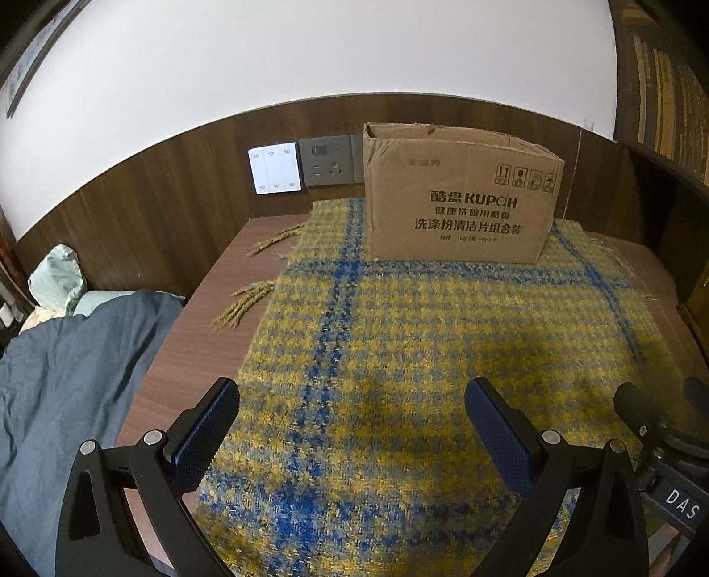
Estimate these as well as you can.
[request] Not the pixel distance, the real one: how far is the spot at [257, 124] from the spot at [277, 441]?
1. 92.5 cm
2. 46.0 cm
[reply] 2
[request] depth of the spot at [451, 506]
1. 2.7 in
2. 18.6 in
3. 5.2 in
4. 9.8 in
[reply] 3
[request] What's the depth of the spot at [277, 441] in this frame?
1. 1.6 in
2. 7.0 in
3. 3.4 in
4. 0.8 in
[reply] 2
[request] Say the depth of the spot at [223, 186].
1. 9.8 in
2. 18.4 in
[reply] 2
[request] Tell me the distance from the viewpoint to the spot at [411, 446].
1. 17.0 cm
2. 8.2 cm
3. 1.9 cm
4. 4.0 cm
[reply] 1
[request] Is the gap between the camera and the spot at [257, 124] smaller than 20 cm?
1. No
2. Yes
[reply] 1
